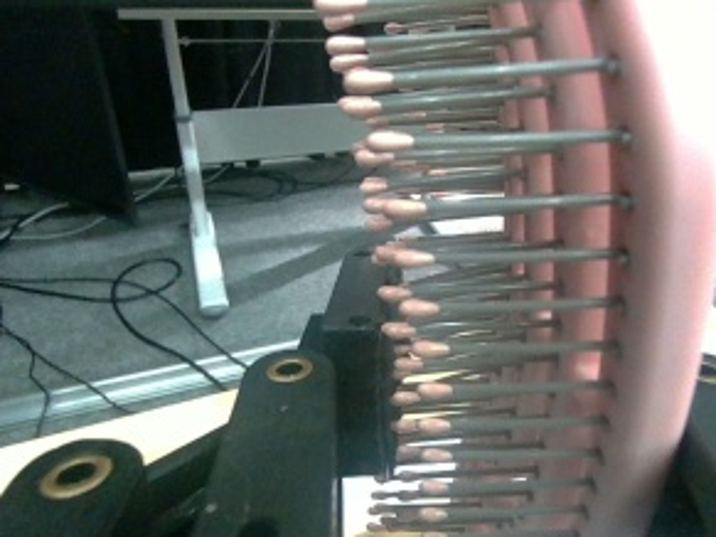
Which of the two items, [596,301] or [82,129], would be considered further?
[82,129]

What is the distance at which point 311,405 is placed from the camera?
2.71 inches

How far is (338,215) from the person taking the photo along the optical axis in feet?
5.875

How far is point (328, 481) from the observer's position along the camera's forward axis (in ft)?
0.185

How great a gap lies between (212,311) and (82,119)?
577 millimetres

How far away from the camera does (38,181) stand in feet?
5.390

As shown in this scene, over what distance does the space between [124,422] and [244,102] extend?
57.19 inches

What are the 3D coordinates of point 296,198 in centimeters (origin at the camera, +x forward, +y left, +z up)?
(187.4, 20.5, 24.1)

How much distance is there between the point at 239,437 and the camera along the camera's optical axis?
6.4cm

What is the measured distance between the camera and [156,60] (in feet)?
5.176

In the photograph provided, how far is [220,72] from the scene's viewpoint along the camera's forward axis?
1.615 meters

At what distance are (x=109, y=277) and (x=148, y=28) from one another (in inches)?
27.14

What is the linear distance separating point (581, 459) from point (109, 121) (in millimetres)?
1487

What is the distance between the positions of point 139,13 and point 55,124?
76.5cm

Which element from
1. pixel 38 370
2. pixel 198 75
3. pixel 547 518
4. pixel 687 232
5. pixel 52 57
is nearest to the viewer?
pixel 687 232

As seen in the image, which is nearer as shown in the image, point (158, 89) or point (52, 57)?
point (52, 57)

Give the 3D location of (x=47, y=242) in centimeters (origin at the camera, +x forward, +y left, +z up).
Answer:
(162.6, 87.9, 7.4)

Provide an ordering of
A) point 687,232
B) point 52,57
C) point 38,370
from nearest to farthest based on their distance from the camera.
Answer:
point 687,232 < point 38,370 < point 52,57

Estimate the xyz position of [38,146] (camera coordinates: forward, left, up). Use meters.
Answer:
(1.551, 0.865, 0.332)

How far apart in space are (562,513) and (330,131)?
1.595 meters

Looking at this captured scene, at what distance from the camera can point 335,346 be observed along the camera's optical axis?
0.082m

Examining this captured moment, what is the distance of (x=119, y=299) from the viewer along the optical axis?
1430 millimetres
